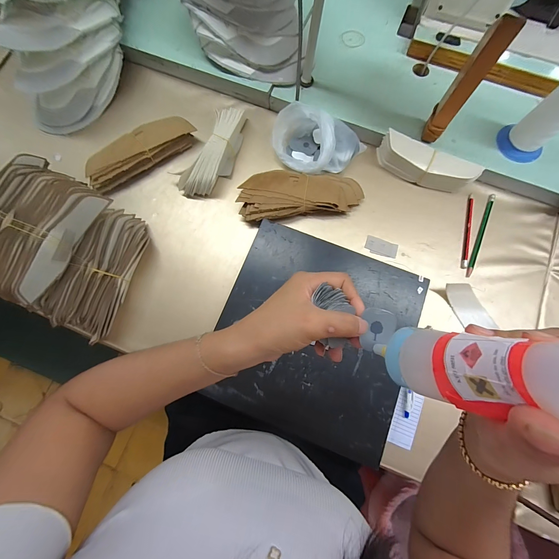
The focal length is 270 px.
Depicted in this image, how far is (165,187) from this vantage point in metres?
0.506

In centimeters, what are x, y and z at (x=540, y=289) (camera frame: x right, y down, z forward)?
(45.8, 1.7, 47.3)

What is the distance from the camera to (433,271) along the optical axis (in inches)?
18.67

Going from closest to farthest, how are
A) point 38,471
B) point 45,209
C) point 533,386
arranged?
point 533,386, point 38,471, point 45,209

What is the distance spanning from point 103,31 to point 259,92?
291mm

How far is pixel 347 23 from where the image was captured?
1.828ft

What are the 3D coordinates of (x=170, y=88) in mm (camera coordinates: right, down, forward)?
(-220, -387, 546)

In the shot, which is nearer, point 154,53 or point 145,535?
point 145,535

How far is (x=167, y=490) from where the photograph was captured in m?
0.224

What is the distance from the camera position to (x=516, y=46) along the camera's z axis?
20.57 inches

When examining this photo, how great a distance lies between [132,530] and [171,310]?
0.305 meters

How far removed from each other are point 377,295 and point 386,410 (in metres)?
0.174

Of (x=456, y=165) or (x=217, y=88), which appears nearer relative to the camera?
(x=456, y=165)

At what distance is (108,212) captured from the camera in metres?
0.433

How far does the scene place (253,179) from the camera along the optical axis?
0.495 meters

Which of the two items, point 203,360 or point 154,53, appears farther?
point 154,53

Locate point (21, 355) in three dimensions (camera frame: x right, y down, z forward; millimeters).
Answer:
(-1345, 396, 1405)

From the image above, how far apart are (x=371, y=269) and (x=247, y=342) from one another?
30.1cm

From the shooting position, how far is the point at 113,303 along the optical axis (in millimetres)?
426

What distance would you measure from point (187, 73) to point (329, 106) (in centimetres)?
29.4

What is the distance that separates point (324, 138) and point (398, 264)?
253mm

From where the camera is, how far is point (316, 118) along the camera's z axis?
464mm

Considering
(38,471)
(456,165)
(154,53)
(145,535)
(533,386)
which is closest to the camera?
(533,386)
